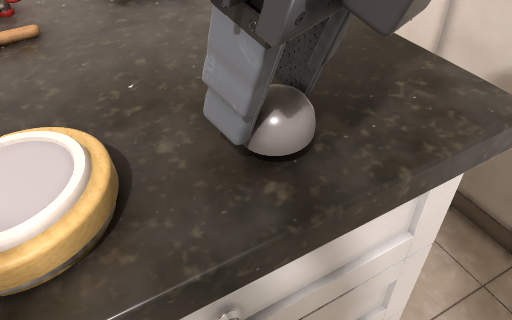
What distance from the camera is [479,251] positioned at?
46.62 inches

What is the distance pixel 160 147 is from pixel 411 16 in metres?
0.166

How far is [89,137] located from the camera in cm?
21.7

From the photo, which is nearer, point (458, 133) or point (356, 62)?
point (458, 133)

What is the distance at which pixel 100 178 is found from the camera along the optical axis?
192mm

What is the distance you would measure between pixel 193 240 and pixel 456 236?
49.29 inches

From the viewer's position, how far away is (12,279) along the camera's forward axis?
163 millimetres

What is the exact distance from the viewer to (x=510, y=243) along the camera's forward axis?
1.156m

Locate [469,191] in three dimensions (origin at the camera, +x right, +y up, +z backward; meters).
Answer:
(0.687, -0.101, -1.236)

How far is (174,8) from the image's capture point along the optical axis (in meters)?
0.411

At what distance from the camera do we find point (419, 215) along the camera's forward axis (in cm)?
32.9

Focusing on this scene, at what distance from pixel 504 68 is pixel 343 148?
976mm

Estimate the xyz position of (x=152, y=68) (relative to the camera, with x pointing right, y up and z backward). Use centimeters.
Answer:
(-8.6, 7.6, -32.0)

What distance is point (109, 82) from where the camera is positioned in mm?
308

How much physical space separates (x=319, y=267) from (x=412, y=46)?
19.8cm

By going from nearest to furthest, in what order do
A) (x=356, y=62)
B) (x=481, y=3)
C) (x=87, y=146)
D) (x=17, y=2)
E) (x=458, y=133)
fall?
(x=87, y=146), (x=458, y=133), (x=356, y=62), (x=17, y=2), (x=481, y=3)

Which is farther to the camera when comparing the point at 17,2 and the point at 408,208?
the point at 17,2

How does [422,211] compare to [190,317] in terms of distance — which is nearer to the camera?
[190,317]

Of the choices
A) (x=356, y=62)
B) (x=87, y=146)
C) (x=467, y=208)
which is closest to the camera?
(x=87, y=146)

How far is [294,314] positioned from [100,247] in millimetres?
191

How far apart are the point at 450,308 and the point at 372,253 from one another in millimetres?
909

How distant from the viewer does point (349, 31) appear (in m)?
0.347

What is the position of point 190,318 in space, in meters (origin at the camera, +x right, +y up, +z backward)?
(-0.044, -0.107, -0.261)
